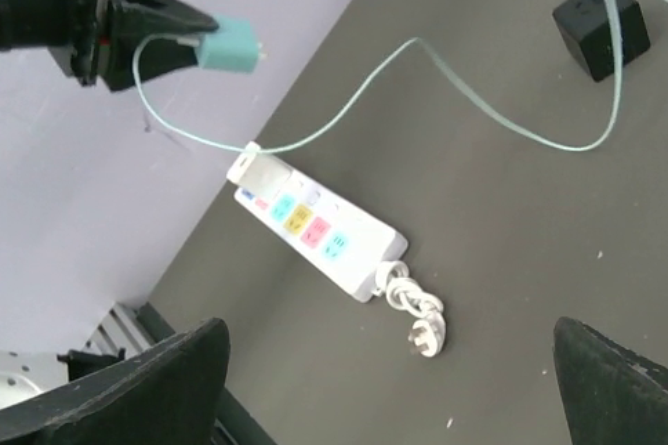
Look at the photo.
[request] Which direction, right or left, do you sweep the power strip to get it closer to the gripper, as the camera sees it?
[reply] Right.
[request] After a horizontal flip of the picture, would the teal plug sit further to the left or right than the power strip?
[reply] Right.
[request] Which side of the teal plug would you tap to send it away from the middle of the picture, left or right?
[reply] Right.
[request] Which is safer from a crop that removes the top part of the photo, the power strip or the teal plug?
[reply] The power strip.
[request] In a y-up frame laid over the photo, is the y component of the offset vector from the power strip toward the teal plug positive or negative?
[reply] Positive.
